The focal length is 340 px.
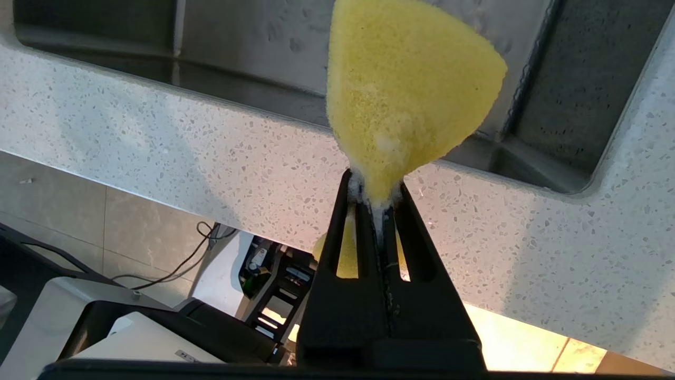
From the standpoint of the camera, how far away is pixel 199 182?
0.959 ft

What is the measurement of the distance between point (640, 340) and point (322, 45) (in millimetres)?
449

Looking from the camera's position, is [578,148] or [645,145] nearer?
[645,145]

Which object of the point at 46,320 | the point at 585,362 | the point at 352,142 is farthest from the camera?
the point at 585,362

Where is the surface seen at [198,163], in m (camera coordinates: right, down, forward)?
(-0.119, -0.025, 0.288)

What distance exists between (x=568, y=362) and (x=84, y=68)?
4.957 ft

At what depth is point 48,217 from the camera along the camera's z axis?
1525mm

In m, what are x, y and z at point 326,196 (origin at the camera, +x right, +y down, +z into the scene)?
(-0.009, 0.002, 0.271)

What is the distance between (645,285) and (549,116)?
6.66 inches

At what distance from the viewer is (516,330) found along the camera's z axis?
3.909 feet

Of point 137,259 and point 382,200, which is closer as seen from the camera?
point 382,200

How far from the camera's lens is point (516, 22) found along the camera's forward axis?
15.97 inches

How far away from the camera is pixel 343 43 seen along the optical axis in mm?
99

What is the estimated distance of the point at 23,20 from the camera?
12.36 inches

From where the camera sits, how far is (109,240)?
1479mm

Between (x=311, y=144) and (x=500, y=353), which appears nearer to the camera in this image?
(x=311, y=144)

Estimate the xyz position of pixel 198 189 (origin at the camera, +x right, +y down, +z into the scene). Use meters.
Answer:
(-0.121, -0.003, 0.295)

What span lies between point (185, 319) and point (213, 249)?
0.695m

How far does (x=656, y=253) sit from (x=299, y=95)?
393 mm

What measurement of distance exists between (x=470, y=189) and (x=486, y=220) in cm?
2.7

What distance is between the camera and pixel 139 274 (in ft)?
4.837

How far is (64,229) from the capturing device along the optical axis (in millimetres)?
1519

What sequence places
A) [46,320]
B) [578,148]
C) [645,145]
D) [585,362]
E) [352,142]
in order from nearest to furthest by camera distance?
1. [352,142]
2. [645,145]
3. [578,148]
4. [46,320]
5. [585,362]
